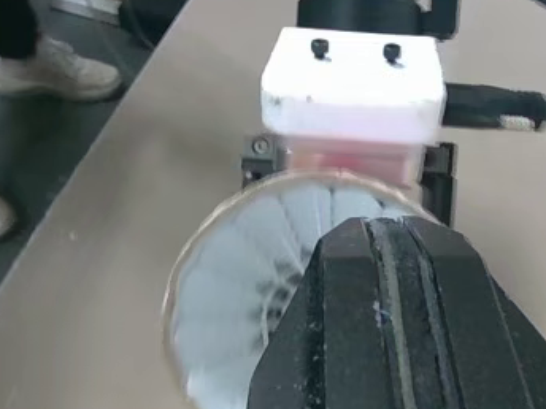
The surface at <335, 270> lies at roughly 7.4 centimeters from the camera.
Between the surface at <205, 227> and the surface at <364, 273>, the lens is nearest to the surface at <364, 273>.
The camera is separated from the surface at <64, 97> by 132.6 centimeters.
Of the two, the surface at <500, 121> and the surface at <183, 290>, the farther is the surface at <500, 121>.
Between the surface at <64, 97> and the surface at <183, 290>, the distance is 128.2 centimeters.
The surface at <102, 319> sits 27.0 centimeters from the camera.
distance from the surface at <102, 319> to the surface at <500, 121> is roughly 17.8 centimeters
